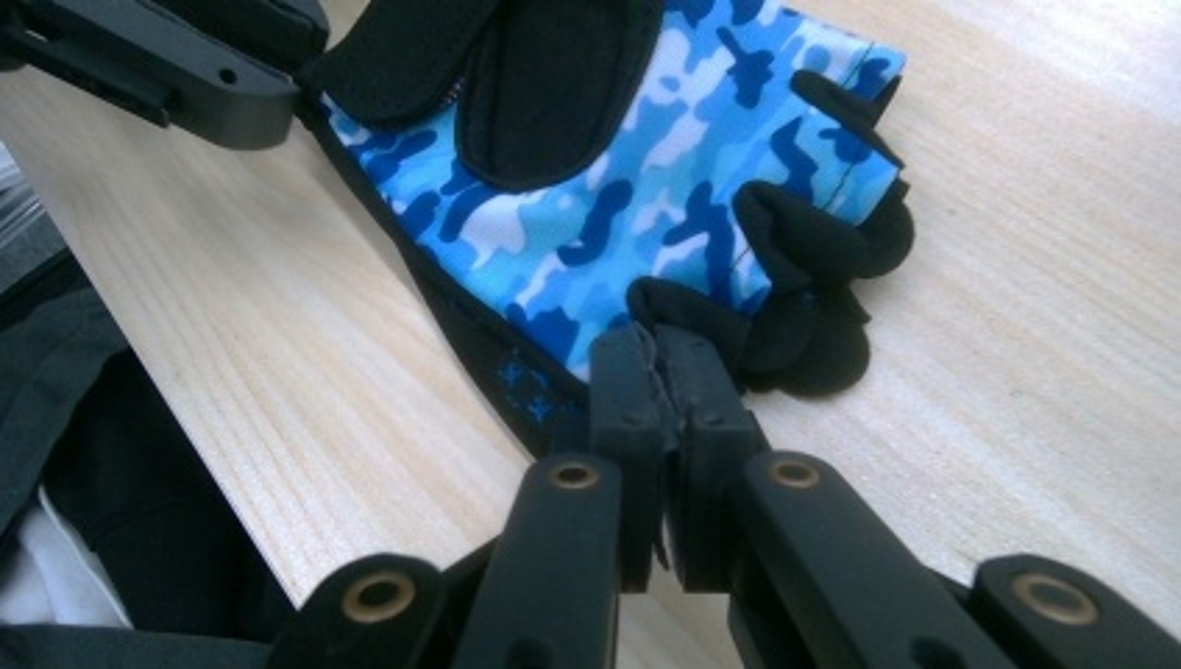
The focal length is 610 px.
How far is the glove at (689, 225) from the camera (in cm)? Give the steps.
True span ≈ 10.6 cm
Opposite edges: (385, 225), (909, 225)
Span in pixels = 909 - 385 = 524 px
Distance from the camera = focal length · true span / span in pixels = 610 · 10.6 / 524 = 12.3 cm
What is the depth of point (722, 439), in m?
0.071
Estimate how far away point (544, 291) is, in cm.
11.4
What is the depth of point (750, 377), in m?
0.113
